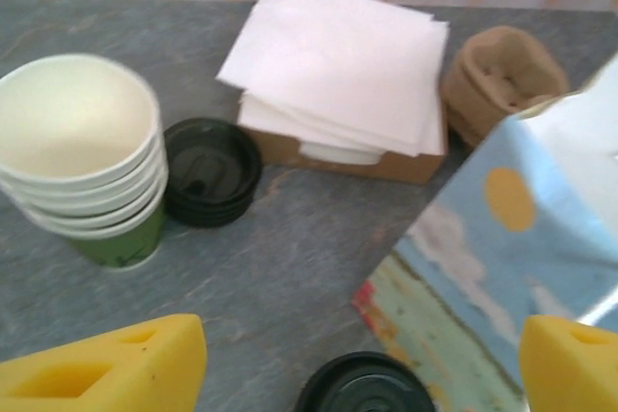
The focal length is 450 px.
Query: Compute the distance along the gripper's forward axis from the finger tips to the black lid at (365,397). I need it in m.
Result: Around 0.103 m.
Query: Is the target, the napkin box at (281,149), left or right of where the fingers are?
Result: Left.
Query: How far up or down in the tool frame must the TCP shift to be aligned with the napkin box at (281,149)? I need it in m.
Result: 0.101 m down.
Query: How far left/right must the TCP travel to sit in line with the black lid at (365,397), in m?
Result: 0.003 m to the right.
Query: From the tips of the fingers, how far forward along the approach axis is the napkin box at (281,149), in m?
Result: Around 0.329 m.
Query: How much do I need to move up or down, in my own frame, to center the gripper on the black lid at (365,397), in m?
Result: 0.155 m down.
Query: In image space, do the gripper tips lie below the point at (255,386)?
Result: No.
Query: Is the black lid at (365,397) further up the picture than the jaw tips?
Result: No.
